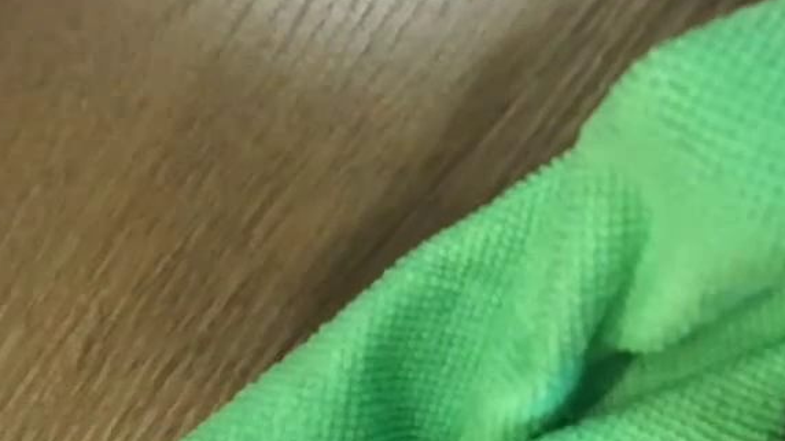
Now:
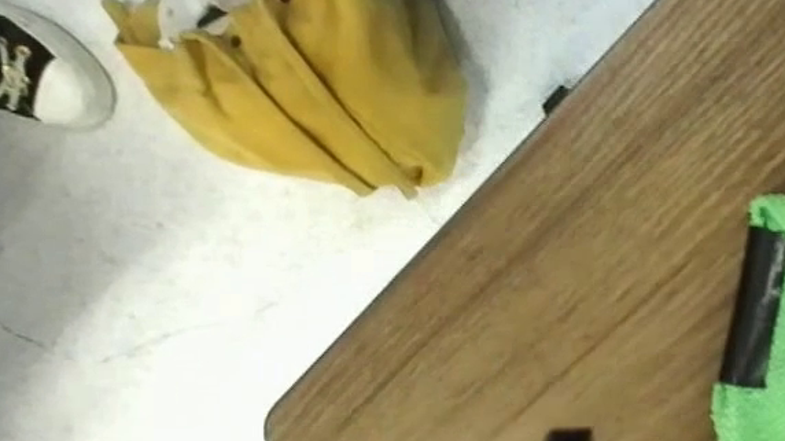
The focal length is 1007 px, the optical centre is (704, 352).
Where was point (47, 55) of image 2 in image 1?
out of view
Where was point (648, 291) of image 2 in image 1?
out of view
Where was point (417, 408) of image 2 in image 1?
out of view
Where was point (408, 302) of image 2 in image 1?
out of view
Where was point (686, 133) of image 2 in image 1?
out of view
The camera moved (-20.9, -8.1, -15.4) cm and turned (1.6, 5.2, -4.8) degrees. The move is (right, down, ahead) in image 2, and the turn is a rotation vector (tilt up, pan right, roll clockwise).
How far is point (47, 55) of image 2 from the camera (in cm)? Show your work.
Match in image 1: out of view, so can't triangulate
Depth ≈ 97.0 cm
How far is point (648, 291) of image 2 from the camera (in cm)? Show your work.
Match in image 1: out of view, so can't triangulate
Depth ≈ 31.7 cm
